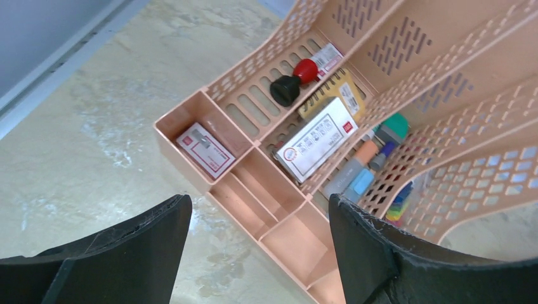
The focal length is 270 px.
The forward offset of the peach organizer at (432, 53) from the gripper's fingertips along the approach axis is 0.253 meters.
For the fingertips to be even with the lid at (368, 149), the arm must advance 0.203 meters.
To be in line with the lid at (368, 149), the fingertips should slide 0.153 meters right.
